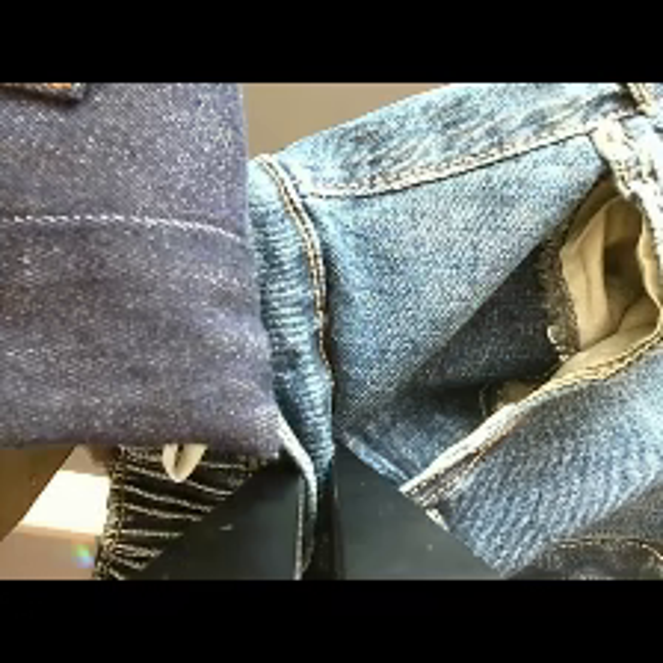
Operator: From the camera, how far is the point at 256,108?
Robot: That's 210 millimeters.
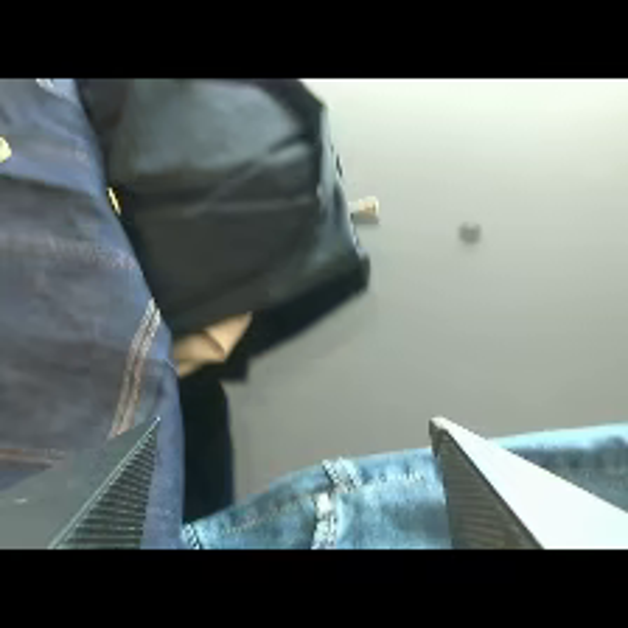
Operator: From the camera, how far is the point at 368,166?
Robot: That's 509 millimeters.
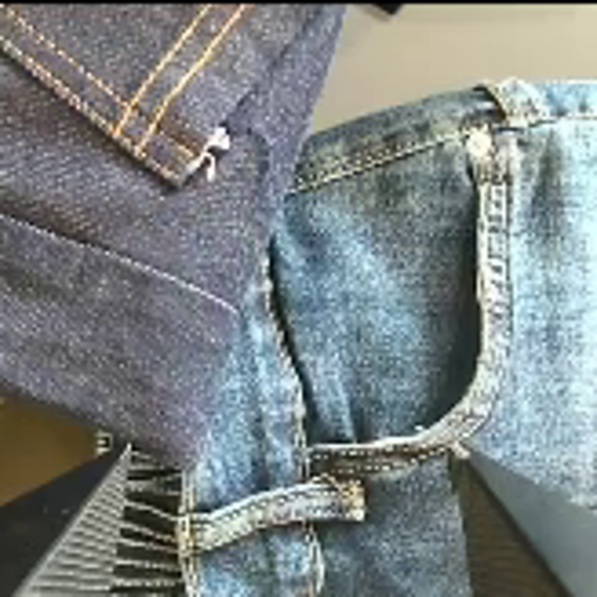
Operator: From the camera, how far is the point at 544,285?
Robot: That's 259 millimeters.
